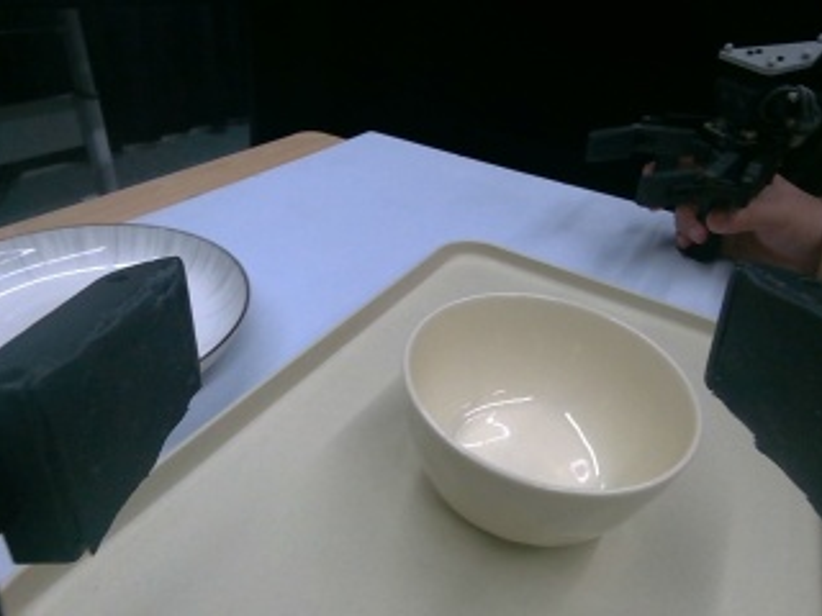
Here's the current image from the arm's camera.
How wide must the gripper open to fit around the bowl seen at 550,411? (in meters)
0.113 m
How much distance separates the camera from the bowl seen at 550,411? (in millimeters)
288 mm
